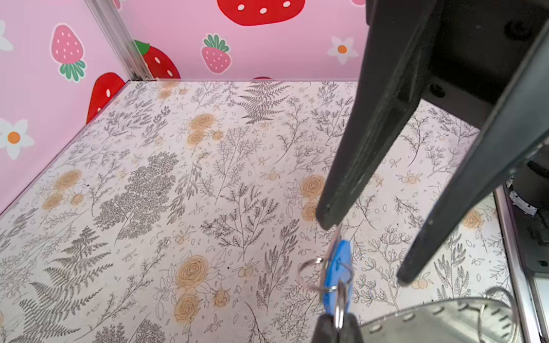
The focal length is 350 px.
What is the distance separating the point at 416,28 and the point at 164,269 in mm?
443

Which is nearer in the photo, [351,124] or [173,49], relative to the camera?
[351,124]

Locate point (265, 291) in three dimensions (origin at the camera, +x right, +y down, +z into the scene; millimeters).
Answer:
(-5, 126, 417)

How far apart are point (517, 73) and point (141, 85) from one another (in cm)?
80.0

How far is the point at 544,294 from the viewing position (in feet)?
1.069

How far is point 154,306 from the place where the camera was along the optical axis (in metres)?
0.445

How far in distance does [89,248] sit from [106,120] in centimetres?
28.6

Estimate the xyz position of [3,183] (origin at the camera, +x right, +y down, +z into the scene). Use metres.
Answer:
(-0.418, 0.011, 0.642)

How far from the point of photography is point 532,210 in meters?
0.366

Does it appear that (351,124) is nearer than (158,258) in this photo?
Yes

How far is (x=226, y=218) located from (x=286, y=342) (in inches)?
7.06

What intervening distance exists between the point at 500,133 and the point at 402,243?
350 mm

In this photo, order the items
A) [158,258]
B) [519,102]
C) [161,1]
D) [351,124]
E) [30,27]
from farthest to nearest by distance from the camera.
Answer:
[161,1], [30,27], [158,258], [351,124], [519,102]

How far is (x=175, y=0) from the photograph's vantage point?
69.8cm

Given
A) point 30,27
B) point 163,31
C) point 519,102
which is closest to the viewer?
point 519,102

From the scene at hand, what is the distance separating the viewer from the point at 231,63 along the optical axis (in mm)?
766

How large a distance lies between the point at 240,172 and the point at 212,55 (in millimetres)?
331

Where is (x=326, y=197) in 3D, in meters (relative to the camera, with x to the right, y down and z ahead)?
(0.016, 0.007, 0.101)

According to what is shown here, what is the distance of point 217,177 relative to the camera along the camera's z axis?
0.554 meters

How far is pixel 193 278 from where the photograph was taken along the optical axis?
0.454 meters

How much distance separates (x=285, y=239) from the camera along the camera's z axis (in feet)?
1.486

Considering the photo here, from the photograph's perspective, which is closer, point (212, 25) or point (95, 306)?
point (95, 306)

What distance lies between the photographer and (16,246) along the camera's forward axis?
0.564m
